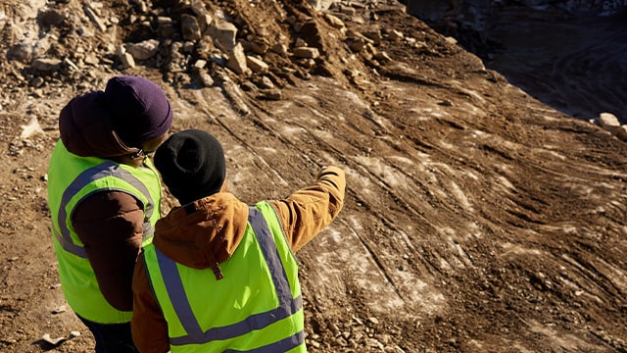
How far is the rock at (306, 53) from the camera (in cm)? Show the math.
Edge pixels: (293, 51), (319, 53)
Real span ≈ 40.1 cm
Span in the image = sqrt((319 - 293)^2 + (53 - 51)^2) = 26 px
Focal length ≈ 580 px
Depth = focal length * real span / span in the image = 580 * 40.1 / 26 = 894.5 cm
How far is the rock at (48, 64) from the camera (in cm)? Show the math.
Edge pixels: (30, 65), (61, 65)
Real span ≈ 38.3 cm
Span in the image = 61 - 30 = 31 px
Depth = focal length * real span / span in the image = 580 * 38.3 / 31 = 716.6 cm
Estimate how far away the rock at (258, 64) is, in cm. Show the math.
Edge pixels: (245, 57), (268, 69)
Real span ≈ 36.5 cm
Span in the image = sqrt((268 - 245)^2 + (69 - 57)^2) = 26 px
Depth = focal length * real span / span in the image = 580 * 36.5 / 26 = 814.2 cm
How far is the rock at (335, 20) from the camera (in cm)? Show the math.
Edge pixels: (324, 14), (344, 27)
Real span ≈ 41.7 cm
Span in the image = sqrt((344 - 324)^2 + (27 - 14)^2) = 24 px
Depth = focal length * real span / span in the image = 580 * 41.7 / 24 = 1007.8 cm
